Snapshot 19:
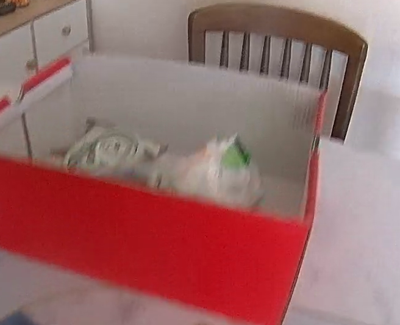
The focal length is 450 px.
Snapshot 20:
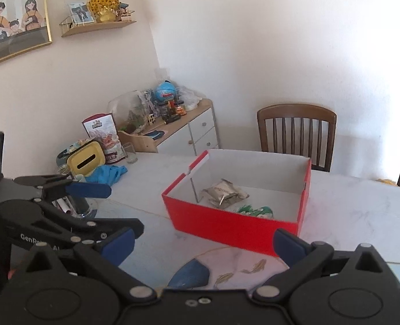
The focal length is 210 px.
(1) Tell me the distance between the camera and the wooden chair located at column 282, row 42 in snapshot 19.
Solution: About 117.1 centimetres
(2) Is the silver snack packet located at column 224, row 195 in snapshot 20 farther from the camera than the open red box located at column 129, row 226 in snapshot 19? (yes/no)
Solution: Yes
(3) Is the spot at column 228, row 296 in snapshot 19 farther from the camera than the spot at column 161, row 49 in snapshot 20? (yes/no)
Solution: No
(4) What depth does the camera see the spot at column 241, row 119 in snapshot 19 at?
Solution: About 47.3 centimetres
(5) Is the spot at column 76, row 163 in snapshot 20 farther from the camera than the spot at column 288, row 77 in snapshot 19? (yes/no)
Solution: No
